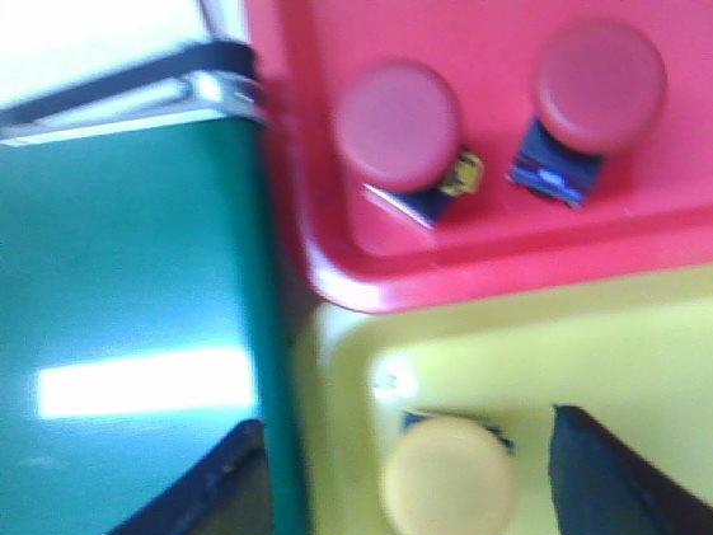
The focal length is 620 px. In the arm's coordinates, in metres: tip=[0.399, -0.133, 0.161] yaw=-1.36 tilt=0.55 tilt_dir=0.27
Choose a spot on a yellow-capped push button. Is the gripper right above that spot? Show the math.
Yellow-capped push button: pixel (448, 473)
Going straight down, the gripper lands at: (425, 442)
Offset right in the image: about 0.006 m
Offset up in the image: about -0.009 m
Image right, in the arm's axes = (cos(yaw), sin(yaw)) = (cos(-1.36), sin(-1.36)) = (0.209, -0.978)
Image up, in the arm's axes = (-sin(yaw), cos(yaw)) = (0.978, 0.209)
Move = offset right * image right + offset up * image up = 0.006 * (0.209, -0.978) + (-0.009) * (0.978, 0.209) = (-0.008, -0.008) m
New position = tip + move = (0.399, -0.133) + (-0.008, -0.008) = (0.391, -0.141) m
Distance to move = sqrt((-0.008)^2 + (-0.008)^2) = 0.011 m
Lined up (within 0.02 m)? 0.011 < 0.02, so yes
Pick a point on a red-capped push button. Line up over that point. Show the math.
Red-capped push button: pixel (600, 79)
Going straight down, the gripper lands at: (425, 442)
Offset right in the image: about 0.053 m
Offset up in the image: about 0.101 m
Image right, in the arm's axes = (cos(yaw), sin(yaw)) = (cos(-1.36), sin(-1.36)) = (0.209, -0.978)
Image up, in the arm's axes = (-sin(yaw), cos(yaw)) = (0.978, 0.209)
Move = offset right * image right + offset up * image up = 0.053 * (0.209, -0.978) + 0.101 * (0.978, 0.209) = (0.110, -0.031) m
New position = tip + move = (0.399, -0.133) + (0.110, -0.031) = (0.509, -0.164) m
Distance to move = sqrt(0.110^2 + (-0.031)^2) = 0.114 m
Already lined up (within 0.02 m)? 0.114 >= 0.02, so no
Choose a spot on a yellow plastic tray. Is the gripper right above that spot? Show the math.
Yellow plastic tray: pixel (690, 361)
Going straight down, the gripper lands at: (425, 442)
Offset right in the image: about 0.105 m
Offset up in the image: about 0.026 m
Image right, in the arm's axes = (cos(yaw), sin(yaw)) = (cos(-1.36), sin(-1.36)) = (0.209, -0.978)
Image up, in the arm's axes = (-sin(yaw), cos(yaw)) = (0.978, 0.209)
Move = offset right * image right + offset up * image up = 0.105 * (0.209, -0.978) + 0.026 * (0.978, 0.209) = (0.047, -0.097) m
New position = tip + move = (0.399, -0.133) + (0.047, -0.097) = (0.446, -0.230) m
Distance to move = sqrt(0.047^2 + (-0.097)^2) = 0.108 m
Lined up (within 0.02 m)? 0.108 >= 0.02, so no
